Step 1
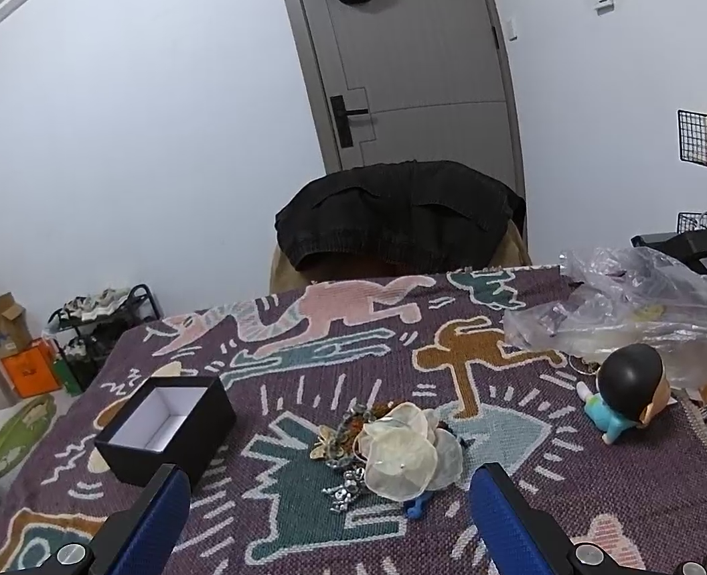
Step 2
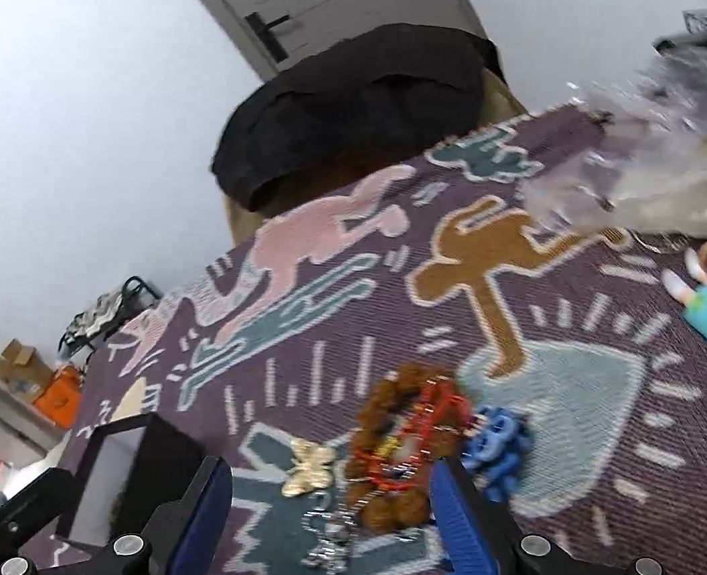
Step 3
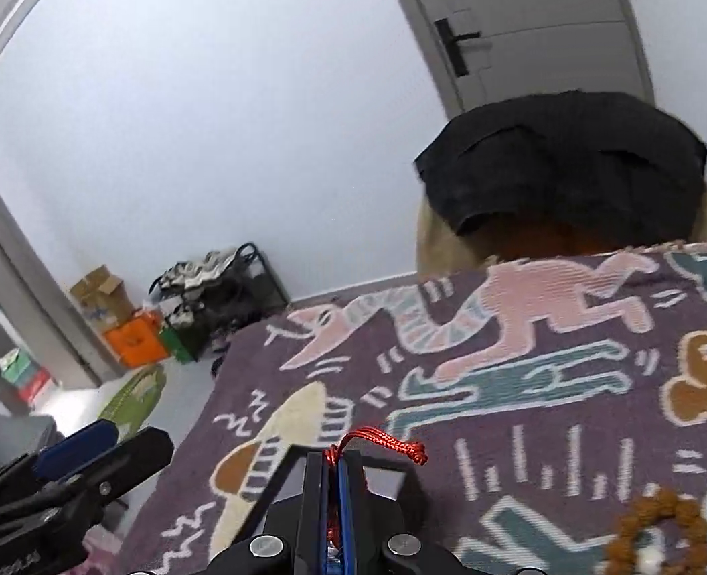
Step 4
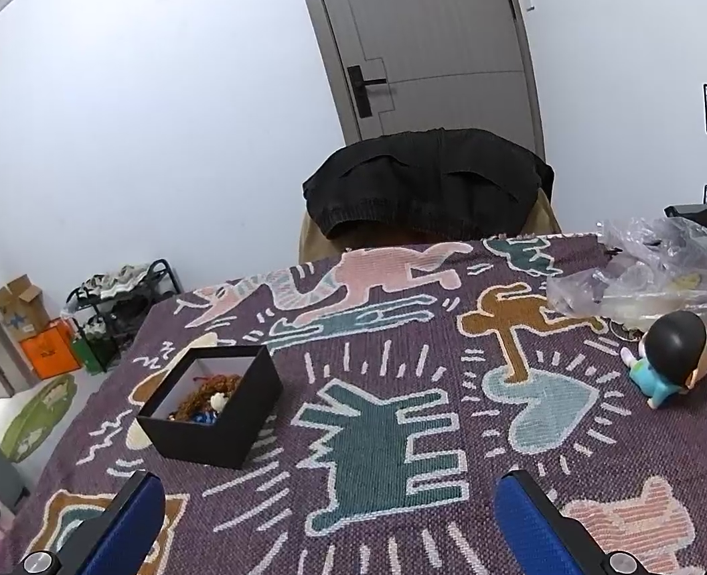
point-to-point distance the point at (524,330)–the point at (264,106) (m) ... 1.626
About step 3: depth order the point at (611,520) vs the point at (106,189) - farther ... point at (106,189)
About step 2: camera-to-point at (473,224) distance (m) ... 0.351
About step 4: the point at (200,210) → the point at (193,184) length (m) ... 0.139
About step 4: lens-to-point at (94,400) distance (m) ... 0.475
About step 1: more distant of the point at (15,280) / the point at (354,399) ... point at (15,280)
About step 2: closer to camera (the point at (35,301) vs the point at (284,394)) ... point at (284,394)
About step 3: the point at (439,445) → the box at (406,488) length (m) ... 0.089
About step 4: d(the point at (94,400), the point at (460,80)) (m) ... 1.772
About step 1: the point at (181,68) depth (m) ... 1.590
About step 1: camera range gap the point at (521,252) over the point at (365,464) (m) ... 0.464
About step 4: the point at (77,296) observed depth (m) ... 1.849
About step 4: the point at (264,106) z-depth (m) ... 1.692
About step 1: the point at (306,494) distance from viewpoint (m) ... 0.317
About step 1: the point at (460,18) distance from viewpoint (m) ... 1.515
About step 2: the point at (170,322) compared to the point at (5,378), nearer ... point at (170,322)
